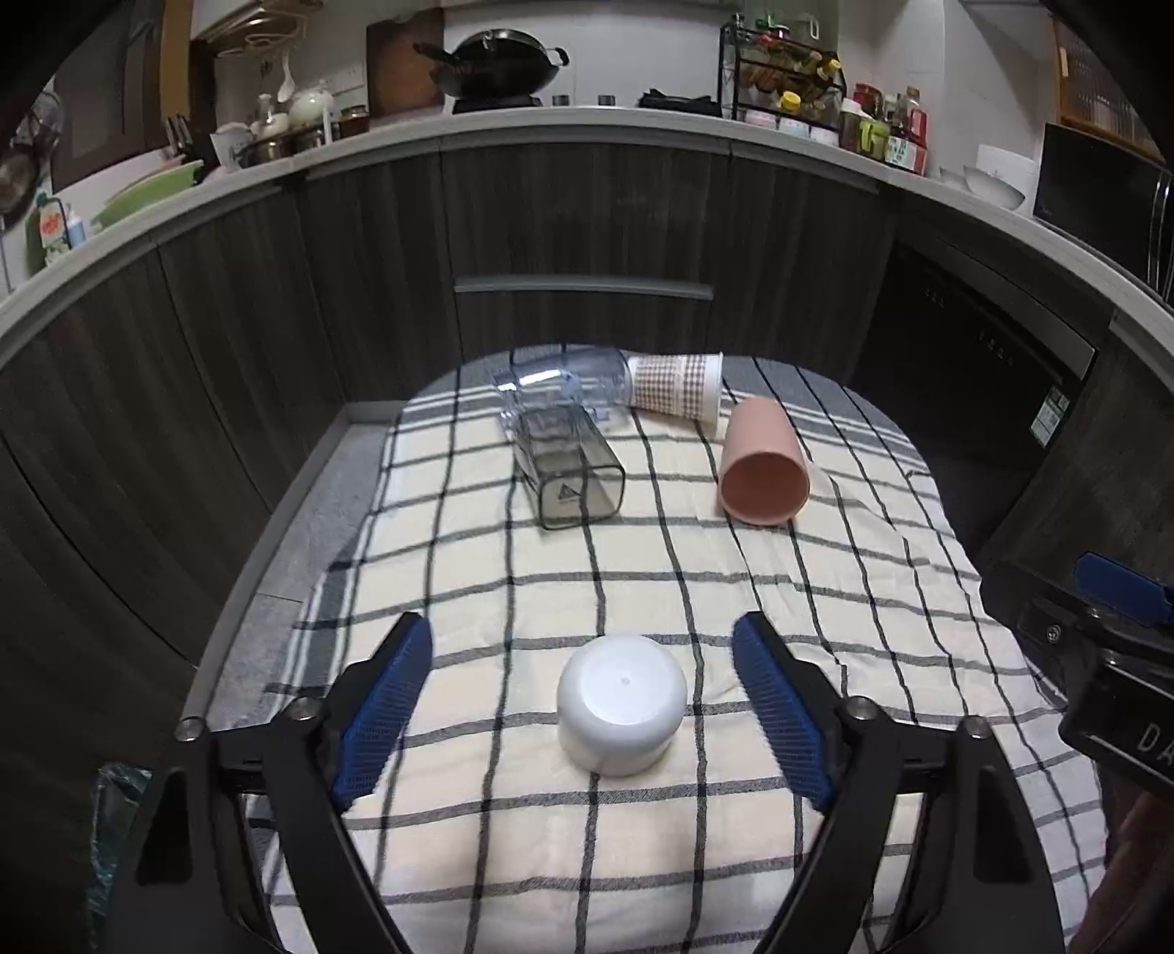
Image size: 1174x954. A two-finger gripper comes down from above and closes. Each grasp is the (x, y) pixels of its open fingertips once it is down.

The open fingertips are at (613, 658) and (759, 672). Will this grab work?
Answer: No

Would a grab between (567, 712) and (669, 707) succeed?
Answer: No

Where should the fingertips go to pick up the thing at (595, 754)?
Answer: [[542, 688], [697, 727]]

